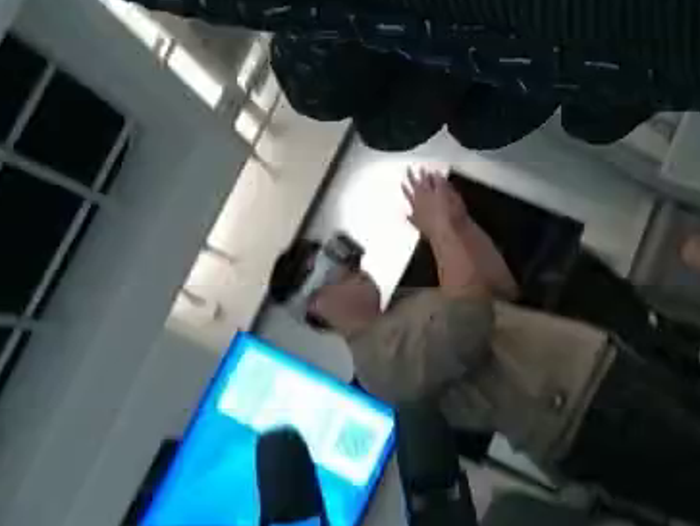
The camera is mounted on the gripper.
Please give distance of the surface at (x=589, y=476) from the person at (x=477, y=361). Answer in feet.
0.8 feet
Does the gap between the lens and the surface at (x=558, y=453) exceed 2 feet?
yes
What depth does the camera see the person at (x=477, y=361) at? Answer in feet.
4.2 feet
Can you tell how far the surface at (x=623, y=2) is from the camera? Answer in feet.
0.2 feet
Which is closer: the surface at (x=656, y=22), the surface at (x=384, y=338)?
the surface at (x=656, y=22)
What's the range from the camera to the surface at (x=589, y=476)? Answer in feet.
4.1 feet
